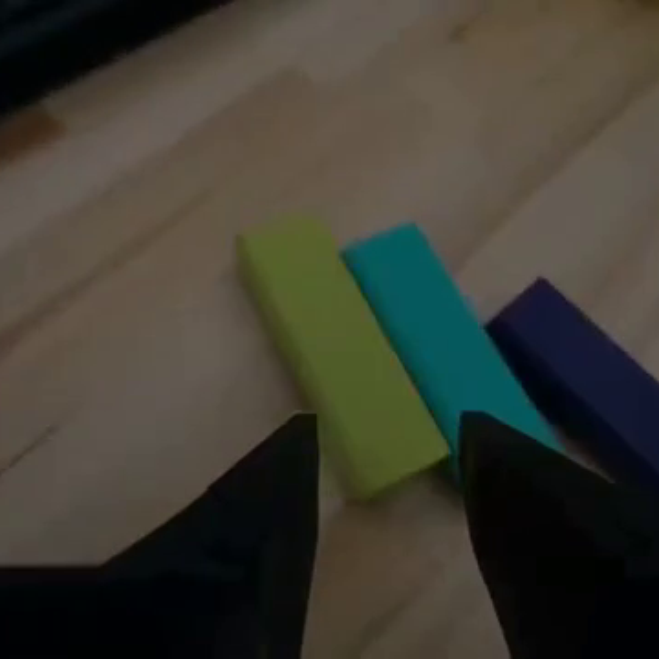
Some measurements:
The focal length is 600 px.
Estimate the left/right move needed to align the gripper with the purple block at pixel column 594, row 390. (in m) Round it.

About 0.06 m to the right.

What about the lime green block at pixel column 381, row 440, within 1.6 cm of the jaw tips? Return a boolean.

False

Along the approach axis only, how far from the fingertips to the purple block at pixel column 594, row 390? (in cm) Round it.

Roughly 4 cm.

